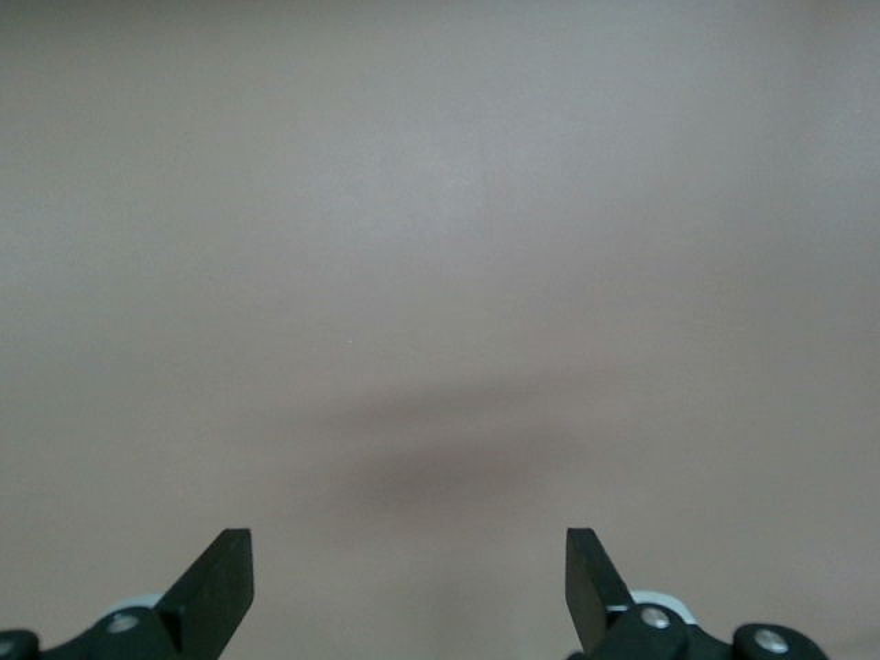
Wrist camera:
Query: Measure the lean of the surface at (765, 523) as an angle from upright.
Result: 90°
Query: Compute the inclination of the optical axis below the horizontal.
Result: 83°
